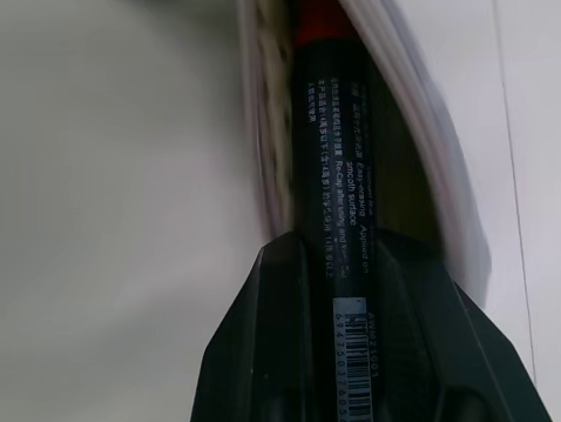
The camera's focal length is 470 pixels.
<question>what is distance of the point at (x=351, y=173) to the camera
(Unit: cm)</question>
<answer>~9.2 centimetres</answer>
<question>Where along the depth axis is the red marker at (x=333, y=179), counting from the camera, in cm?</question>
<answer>~9.2 centimetres</answer>
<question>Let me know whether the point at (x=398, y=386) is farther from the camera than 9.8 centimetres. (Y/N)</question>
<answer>N</answer>
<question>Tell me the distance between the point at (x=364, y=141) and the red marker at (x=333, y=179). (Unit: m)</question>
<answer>~0.010 metres</answer>
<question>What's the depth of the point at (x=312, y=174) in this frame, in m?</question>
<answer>~0.093 metres</answer>
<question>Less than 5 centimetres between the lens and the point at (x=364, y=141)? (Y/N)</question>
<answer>N</answer>
